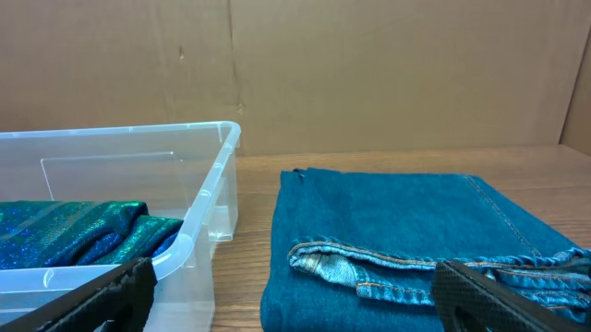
1. Distance of the point at (130,92) from the lens?
The photo places the point at (130,92) at a depth of 595 millimetres.
2. How far is the point at (380,73) away from the point at (276,29)?
The point at (380,73) and the point at (276,29) are 216 millimetres apart.
3. What's the depth to the point at (258,122)?
The point at (258,122) is at a depth of 619 millimetres.
4. Is the point at (276,29) more than 300 millimetres from where the picture was taken?
Yes.
5. So how far away from us is the point at (67,13) in this picture?
Looking through the camera, the point at (67,13) is about 537 millimetres away.
6. Find the distance between the point at (380,73) and the camera.
From the lens, the point at (380,73) is about 581 millimetres away.
7. Figure out whether the point at (140,92) or the point at (214,134) is nearer the camera.
Between the point at (140,92) and the point at (214,134), the nearer to the camera turns out to be the point at (214,134).
